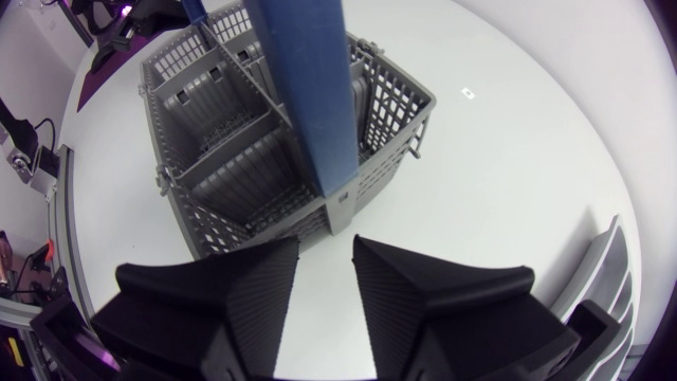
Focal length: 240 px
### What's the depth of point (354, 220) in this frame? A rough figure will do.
Along the camera's viewing axis, point (354, 220) is 22 cm out.

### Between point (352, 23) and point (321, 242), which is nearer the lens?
For point (321, 242) versus point (352, 23), closer to the camera is point (321, 242).

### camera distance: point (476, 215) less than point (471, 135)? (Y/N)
Y.

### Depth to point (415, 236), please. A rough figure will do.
The image puts point (415, 236) at a depth of 21 cm.

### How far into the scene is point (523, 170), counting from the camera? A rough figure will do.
The image puts point (523, 170) at a depth of 22 cm.

